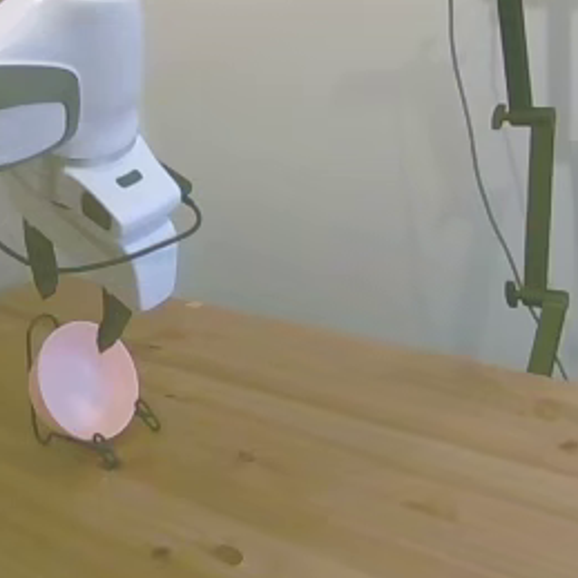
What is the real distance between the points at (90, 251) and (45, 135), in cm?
15.1
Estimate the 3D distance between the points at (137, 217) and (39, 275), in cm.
20.8
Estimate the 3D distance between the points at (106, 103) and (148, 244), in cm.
11.4
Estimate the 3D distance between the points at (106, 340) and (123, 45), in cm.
28.6
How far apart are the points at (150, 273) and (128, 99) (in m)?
0.135
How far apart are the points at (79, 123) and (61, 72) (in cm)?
5.1
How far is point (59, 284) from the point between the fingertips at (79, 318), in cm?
4.1
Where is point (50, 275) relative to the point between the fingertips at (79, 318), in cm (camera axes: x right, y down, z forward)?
-2.7, -3.9, 0.2
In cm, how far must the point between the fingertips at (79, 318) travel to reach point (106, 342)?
5.2
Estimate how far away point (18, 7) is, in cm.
57.7
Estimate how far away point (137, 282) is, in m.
0.670
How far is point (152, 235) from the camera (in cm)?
66.5
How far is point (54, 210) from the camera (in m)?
0.729
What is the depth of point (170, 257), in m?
0.681
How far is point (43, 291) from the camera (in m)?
0.820
